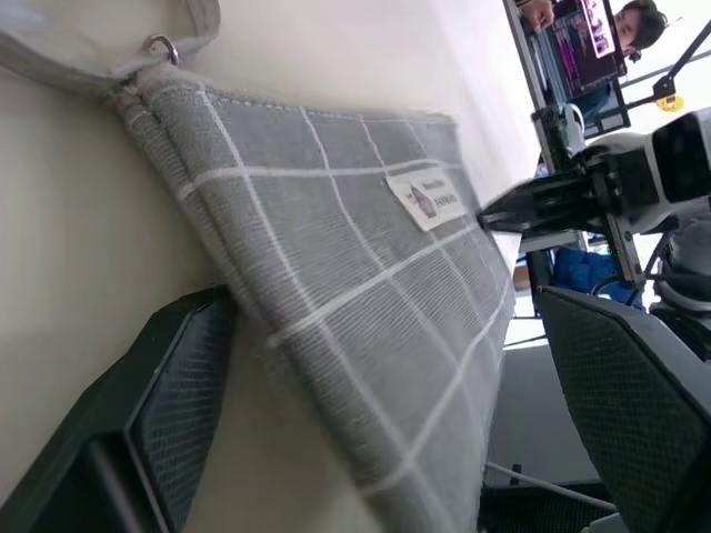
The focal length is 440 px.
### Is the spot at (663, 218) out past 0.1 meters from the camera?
yes

